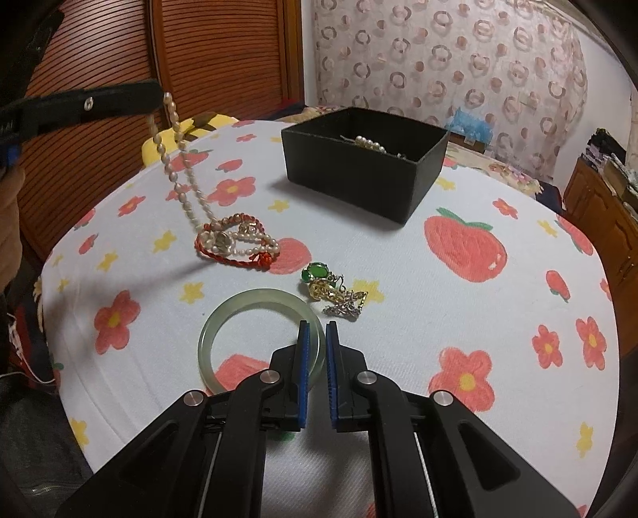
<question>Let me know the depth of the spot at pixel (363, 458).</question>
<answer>8.9 cm</answer>
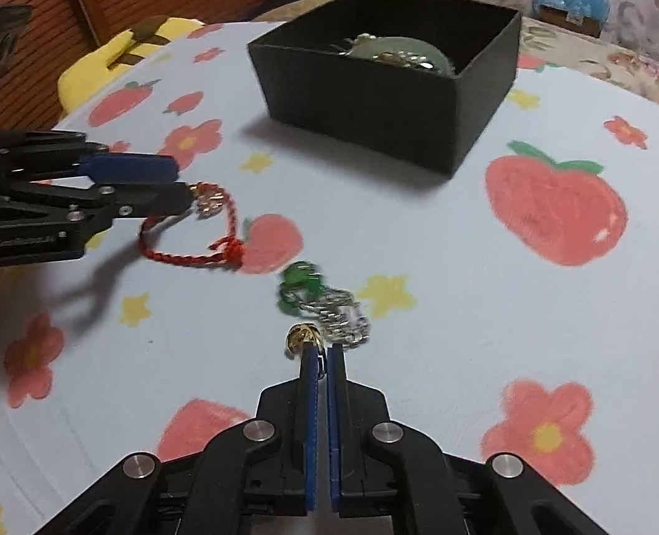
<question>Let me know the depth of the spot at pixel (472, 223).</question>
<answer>16.4 cm</answer>
